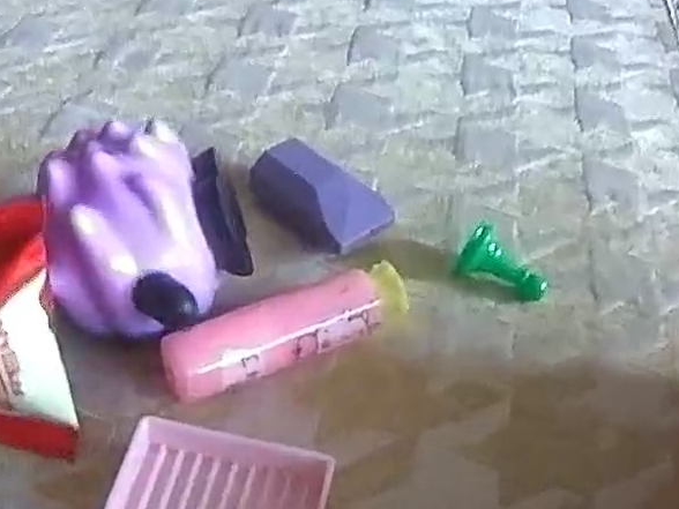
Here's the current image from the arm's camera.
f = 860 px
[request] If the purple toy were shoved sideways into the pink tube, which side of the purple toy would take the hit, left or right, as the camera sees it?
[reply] Right.
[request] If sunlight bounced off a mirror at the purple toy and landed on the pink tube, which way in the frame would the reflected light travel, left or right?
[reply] Right.
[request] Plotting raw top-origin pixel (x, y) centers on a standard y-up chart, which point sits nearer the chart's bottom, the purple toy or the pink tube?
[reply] The purple toy.
